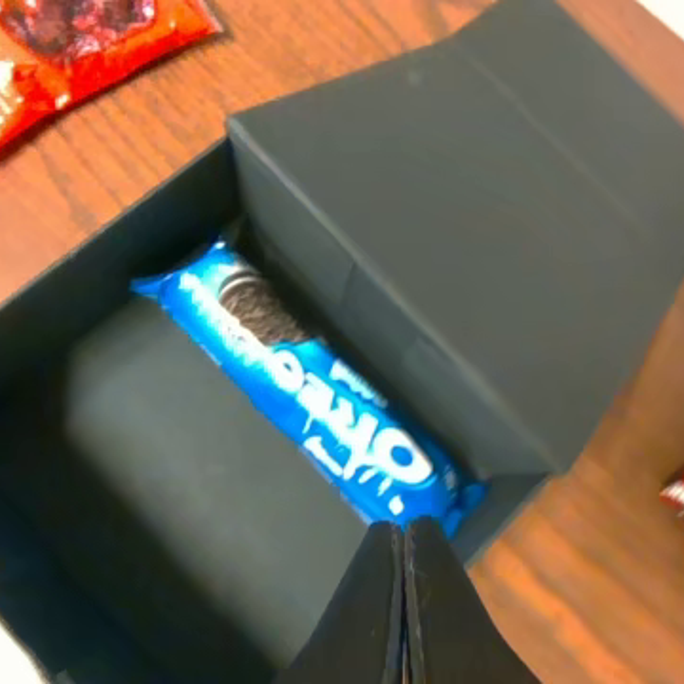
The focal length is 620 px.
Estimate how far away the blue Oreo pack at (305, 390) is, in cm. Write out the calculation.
True size: about 17.1 cm
Opposite edges: (178, 269), (452, 530)
Size in the image = sqrt((452 - 178)^2 + (530 - 269)^2) = 378 px
Depth = focal length * true size / size in the image = 620 * 17.1 / 378 = 28.0 cm
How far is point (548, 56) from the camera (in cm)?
38.2
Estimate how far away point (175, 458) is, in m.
0.300
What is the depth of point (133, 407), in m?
0.302
